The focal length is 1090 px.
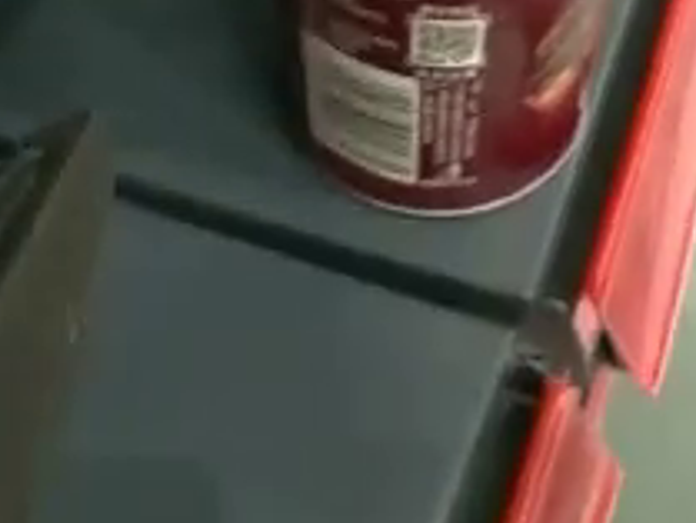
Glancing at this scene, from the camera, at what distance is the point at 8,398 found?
10.1 cm

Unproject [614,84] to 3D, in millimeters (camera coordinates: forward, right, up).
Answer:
(249, 62, 40)

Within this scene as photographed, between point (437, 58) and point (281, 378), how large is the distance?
69 millimetres

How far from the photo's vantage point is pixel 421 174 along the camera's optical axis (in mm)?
224

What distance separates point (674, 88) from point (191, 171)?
0.114 metres

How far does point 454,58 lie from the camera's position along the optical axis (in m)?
0.194

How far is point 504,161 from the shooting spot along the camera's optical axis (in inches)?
8.77

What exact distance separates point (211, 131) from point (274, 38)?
1.20 inches

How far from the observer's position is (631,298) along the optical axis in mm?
240

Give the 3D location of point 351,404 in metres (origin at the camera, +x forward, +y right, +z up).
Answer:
(0.213, 0.001, -0.027)

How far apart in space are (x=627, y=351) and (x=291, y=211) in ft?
0.261

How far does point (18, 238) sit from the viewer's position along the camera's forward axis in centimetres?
10.4

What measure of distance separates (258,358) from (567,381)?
6.1 cm

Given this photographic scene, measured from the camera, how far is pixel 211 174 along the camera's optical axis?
0.243m

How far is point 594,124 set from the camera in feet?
0.801

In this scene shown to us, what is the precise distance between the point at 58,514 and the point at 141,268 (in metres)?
0.052

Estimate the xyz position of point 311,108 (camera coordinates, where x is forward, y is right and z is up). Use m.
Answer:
(0.227, -0.007, 0.031)

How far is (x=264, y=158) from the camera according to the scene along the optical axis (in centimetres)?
24.4
